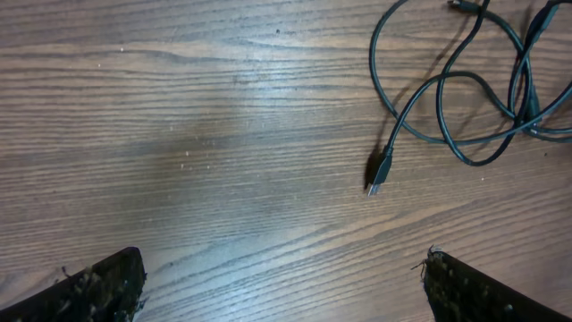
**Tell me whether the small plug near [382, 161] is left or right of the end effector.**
Right.

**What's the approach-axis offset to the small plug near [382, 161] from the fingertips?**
15.5 centimetres.

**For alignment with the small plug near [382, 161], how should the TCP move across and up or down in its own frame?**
8.3 centimetres to the right, then 3.9 centimetres down.

